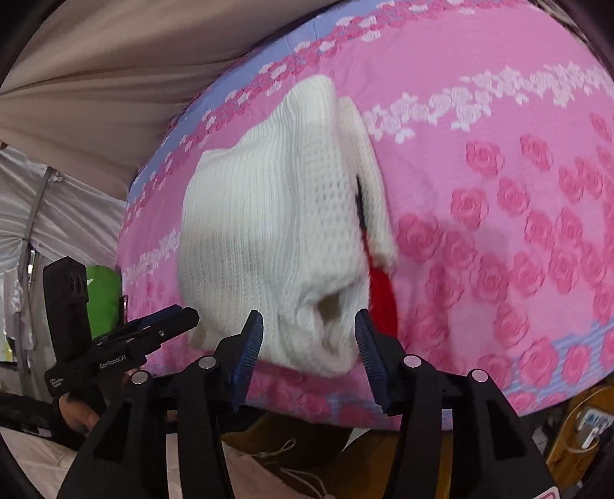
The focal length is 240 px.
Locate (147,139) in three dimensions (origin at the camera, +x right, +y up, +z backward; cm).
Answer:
(-63.1, 47.3, -69.9)

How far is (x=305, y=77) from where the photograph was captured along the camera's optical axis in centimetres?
29.1

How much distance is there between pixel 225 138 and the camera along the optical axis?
0.37 m

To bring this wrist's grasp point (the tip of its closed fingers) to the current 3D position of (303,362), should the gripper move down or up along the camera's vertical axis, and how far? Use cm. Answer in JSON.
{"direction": "down", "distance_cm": 3.1}

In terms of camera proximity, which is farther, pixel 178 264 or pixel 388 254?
pixel 178 264

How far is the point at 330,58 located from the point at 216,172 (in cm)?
25.8

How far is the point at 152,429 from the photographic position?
0.05m

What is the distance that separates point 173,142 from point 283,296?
0.68m

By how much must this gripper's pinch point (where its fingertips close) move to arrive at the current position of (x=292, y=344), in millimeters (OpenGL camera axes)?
(-11, -18, -18)

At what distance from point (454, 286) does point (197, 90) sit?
0.87m

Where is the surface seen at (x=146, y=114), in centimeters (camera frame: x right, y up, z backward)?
(-57.9, 52.1, -58.8)

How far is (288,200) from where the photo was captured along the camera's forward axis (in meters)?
0.17

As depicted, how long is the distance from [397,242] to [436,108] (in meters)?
0.15

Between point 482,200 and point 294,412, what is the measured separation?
0.810 ft

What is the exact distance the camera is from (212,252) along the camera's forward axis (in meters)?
0.21

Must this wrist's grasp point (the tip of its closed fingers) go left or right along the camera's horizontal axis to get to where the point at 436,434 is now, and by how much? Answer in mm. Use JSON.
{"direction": "right", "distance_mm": 33}

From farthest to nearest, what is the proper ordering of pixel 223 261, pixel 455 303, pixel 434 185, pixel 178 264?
pixel 178 264 → pixel 223 261 → pixel 434 185 → pixel 455 303

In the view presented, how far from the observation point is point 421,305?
0.16 metres

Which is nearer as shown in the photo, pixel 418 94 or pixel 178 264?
pixel 418 94

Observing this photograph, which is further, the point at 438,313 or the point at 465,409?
the point at 438,313

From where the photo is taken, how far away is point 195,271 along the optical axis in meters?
0.22

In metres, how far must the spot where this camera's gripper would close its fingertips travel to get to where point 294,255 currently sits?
0.05

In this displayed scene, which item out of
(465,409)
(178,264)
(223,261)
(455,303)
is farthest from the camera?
(178,264)

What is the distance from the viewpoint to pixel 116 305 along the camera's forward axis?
570 mm

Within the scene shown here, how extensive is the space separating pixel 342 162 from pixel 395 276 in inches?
3.73

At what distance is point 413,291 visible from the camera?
16.8 cm

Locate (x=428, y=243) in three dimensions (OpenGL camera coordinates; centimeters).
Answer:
(9.3, 1.2, -16.8)
